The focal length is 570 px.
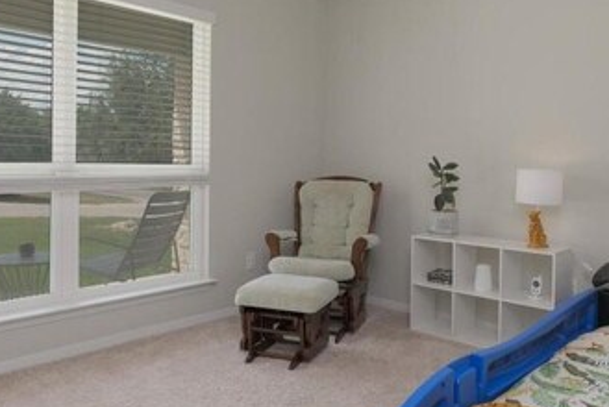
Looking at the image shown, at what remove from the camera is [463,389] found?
6.51 ft

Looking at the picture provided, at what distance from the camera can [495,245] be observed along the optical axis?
133 inches

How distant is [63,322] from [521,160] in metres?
2.91

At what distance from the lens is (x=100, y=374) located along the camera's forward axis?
301 cm

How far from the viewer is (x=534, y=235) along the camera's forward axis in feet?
11.0

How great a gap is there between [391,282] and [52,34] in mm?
2806

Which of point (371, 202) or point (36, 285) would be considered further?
point (371, 202)

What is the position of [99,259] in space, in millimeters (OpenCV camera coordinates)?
(-1224, 331, 3487)

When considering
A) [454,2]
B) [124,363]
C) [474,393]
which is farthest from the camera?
[454,2]

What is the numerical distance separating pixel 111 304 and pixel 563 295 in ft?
8.76

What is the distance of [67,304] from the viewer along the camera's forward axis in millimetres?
3308

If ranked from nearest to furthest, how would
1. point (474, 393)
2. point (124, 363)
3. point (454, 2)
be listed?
point (474, 393), point (124, 363), point (454, 2)

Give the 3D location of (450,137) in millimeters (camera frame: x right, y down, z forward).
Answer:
(1033, -466, 3928)

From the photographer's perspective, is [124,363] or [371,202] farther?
[371,202]

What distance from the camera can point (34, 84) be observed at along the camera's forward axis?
3122mm

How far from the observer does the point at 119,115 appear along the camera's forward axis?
350 centimetres

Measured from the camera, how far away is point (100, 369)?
3083 millimetres

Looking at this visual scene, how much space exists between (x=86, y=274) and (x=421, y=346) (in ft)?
6.68

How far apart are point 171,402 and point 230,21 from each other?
2.53 m

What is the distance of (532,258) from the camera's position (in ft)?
11.6

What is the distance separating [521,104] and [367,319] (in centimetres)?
179

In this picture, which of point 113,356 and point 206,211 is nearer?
point 113,356

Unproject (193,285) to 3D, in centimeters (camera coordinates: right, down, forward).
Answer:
(-73, 54, 384)
